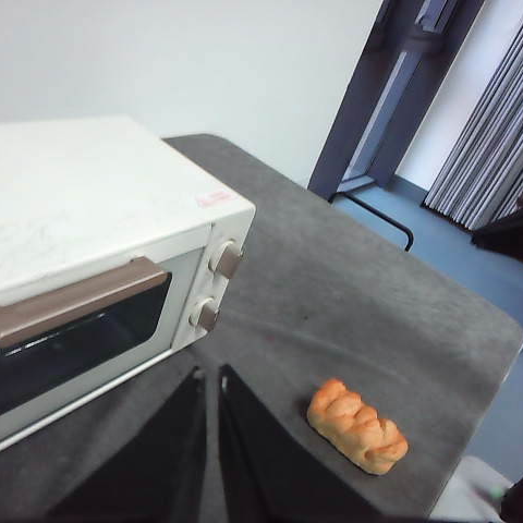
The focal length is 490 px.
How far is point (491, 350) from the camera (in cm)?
78.6
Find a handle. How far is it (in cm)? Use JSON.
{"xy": [16, 321], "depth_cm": 29.4}
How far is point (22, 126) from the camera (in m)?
0.468
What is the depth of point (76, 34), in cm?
76.5
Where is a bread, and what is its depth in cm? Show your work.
Pixel: (371, 440)
Endpoints: (339, 450), (372, 409)
Size in pixels = sqrt((372 - 339)**2 + (450 - 409)**2) = 53 px
Real size ~ 5.5 cm
Depth = focal length * real size / size in pixels = 490 * 5.5 / 53 = 50.8 cm
